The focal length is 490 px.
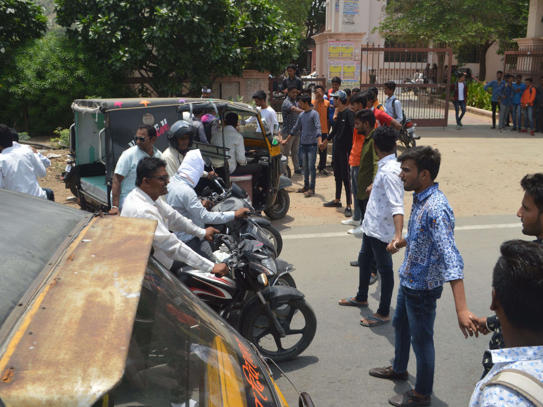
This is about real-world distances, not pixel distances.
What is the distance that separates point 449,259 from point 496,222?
17.2 feet

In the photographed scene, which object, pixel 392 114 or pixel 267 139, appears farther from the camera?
pixel 392 114

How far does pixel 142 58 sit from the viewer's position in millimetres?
12564

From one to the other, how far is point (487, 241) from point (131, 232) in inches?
230

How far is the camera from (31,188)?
18.1ft

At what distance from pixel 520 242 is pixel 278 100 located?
39.7ft

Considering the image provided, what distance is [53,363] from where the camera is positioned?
1169 millimetres

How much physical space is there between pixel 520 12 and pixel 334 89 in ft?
62.0

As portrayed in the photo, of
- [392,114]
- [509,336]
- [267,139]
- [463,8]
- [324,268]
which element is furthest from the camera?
[463,8]

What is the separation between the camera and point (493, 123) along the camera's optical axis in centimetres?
1700

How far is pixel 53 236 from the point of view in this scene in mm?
1865

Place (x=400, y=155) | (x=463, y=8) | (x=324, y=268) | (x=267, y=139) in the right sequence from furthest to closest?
(x=463, y=8) > (x=267, y=139) > (x=324, y=268) > (x=400, y=155)

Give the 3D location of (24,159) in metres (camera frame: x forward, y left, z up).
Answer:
(5.40, 2.73, 0.49)

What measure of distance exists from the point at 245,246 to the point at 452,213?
1620mm

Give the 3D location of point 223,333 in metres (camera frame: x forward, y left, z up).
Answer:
(2.13, 0.21, -0.56)

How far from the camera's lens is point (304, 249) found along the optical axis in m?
6.43

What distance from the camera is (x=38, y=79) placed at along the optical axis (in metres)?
12.0

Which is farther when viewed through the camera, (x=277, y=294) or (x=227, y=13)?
(x=227, y=13)

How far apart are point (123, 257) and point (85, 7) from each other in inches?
499

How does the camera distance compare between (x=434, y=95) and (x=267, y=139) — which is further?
(x=434, y=95)

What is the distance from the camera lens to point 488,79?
3177cm

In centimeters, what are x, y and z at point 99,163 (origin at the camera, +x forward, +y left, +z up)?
(736, 258, 60)

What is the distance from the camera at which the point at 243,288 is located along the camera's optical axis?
12.6 feet
